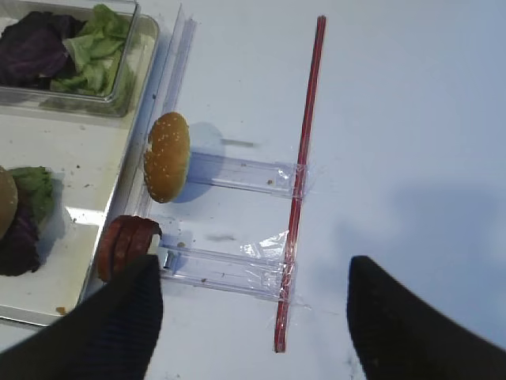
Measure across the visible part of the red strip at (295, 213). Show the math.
True size ≈ 40.2 cm
Opposite edges: (278, 352), (320, 16)
Apparent size = √((320 - 278)² + (352 - 16)²) = 339 px
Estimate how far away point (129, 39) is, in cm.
44.0
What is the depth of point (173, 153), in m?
0.357
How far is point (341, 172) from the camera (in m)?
0.433
